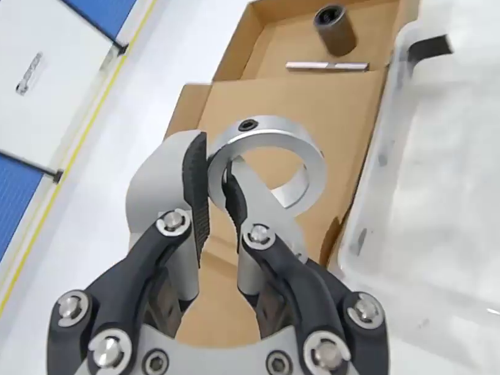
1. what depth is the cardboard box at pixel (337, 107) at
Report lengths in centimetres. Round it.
I'd estimate 39cm.
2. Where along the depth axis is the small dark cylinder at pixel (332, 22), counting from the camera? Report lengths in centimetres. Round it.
44cm.
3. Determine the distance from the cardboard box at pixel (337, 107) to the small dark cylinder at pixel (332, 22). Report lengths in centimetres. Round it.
Approximately 15cm.
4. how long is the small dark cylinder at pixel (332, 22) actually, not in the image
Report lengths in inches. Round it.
Around 3in long.
